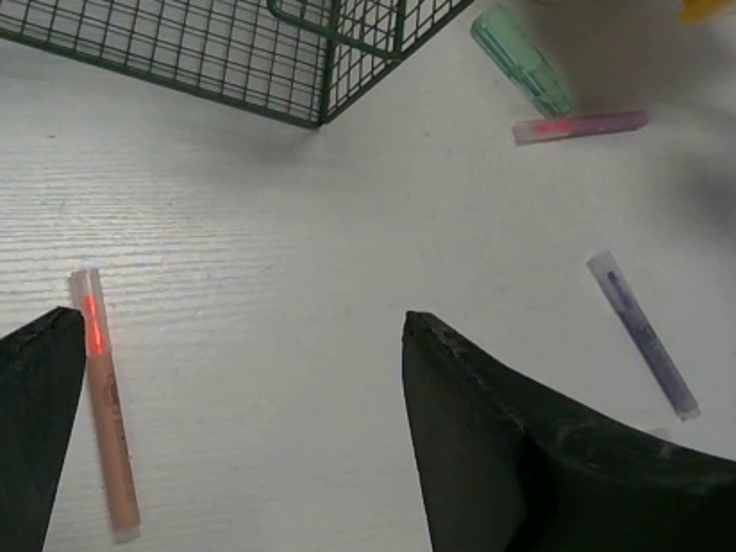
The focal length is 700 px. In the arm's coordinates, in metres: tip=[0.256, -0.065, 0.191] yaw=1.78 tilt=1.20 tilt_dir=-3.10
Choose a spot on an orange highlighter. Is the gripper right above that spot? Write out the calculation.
Orange highlighter: at (86, 281)
Going straight down, the gripper lands at: (90, 387)
Error right in the image ~ -0.006 m
Error up in the image ~ 0.047 m
Image right, in the arm's axes = (cos(yaw), sin(yaw)) = (cos(1.78), sin(1.78)) = (-0.208, 0.978)
Image up, in the arm's axes = (-sin(yaw), cos(yaw)) = (-0.978, -0.208)
Move = error right * image right + error up * image up = -0.006 * (-0.208, 0.978) + 0.047 * (-0.978, -0.208) = (-0.045, -0.016) m
Target = tip + move = (0.256, -0.065) + (-0.045, -0.016) = (0.211, -0.081) m
Distance to move = sqrt((-0.045)**2 + (-0.016)**2) = 0.048 m
Lined up (within 0.02 m)? 0.048 >= 0.02, so no
